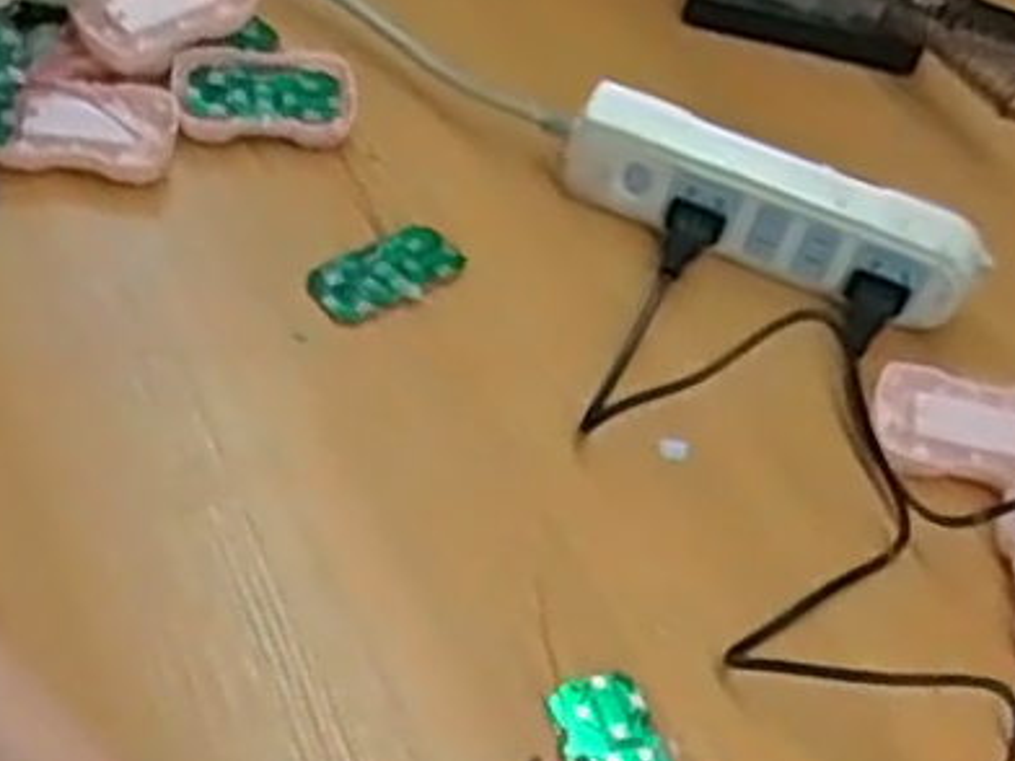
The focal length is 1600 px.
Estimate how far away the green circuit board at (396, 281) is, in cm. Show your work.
Edges: (317, 305), (454, 245)
Real span: about 7.0 cm
Span in pixels = sqrt((454 - 317)^2 + (305 - 245)^2) = 150 px
Depth = focal length * real span / span in pixels = 1600 * 7.0 / 150 = 74.7 cm
